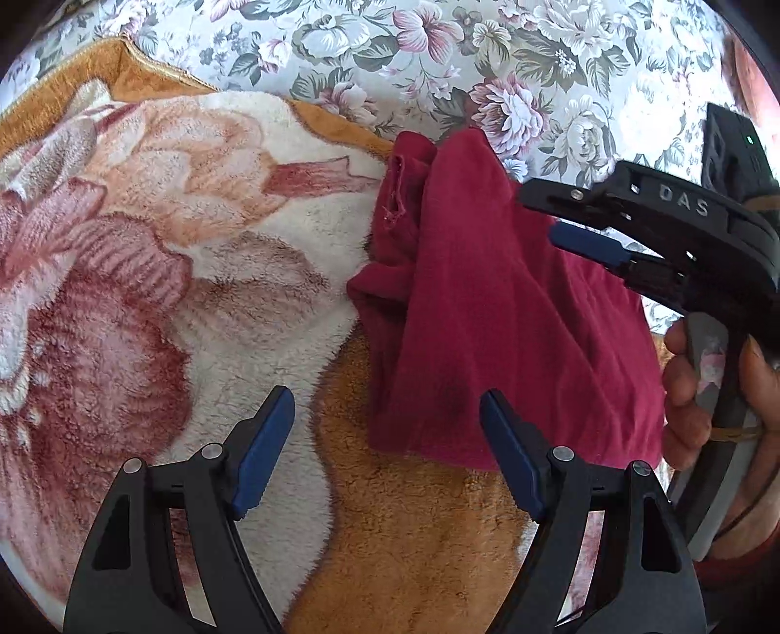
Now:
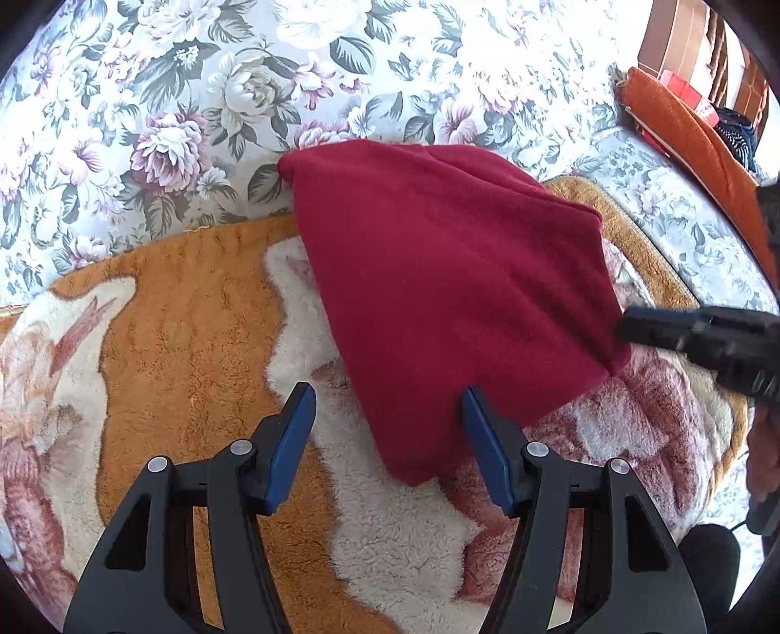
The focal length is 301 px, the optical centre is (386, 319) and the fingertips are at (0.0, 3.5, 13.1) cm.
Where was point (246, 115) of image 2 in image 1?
[571, 152]
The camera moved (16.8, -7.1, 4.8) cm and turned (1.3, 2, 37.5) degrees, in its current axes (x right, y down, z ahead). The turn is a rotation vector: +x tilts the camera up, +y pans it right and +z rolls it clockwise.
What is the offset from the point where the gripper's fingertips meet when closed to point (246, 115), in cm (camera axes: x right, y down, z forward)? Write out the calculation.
Match in image 1: (571, 152)
Lens distortion: too large to triangulate
Estimated depth ≈ 20.3 cm
Right of the camera ≈ -12.6 cm
Down from the camera ≈ -18.4 cm
Offset = (right, down, depth) - fingertips = (-12.6, -18.4, 20.3) - (0.0, 3.5, 13.1) = (-12.6, -21.9, 7.2) cm
Between the fingers? no
